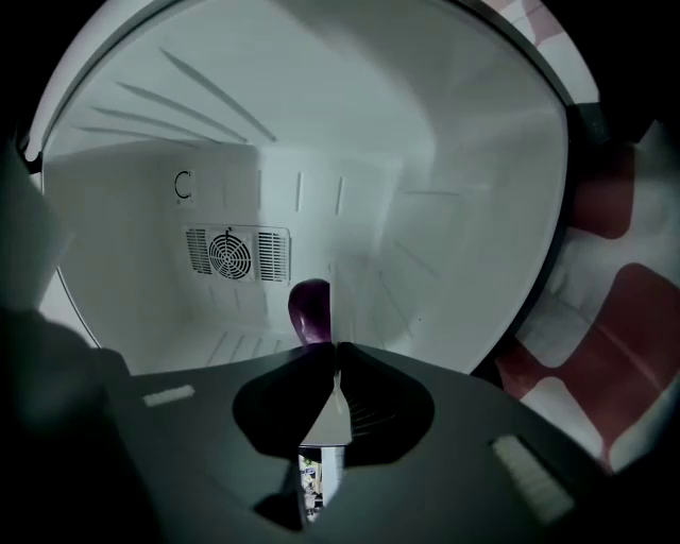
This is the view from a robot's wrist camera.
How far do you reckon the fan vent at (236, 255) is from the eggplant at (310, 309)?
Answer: roughly 22.3 cm
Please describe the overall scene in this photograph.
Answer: The view looks into a pale, nearly empty compartment with ridged walls and a vented fan grille on its back wall. A dark gripper in the foreground is positioned at a purple, rounded object. A red and white patterned surface is visible outside the compartment on the right.
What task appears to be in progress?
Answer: Handling a purple object inside a compartment
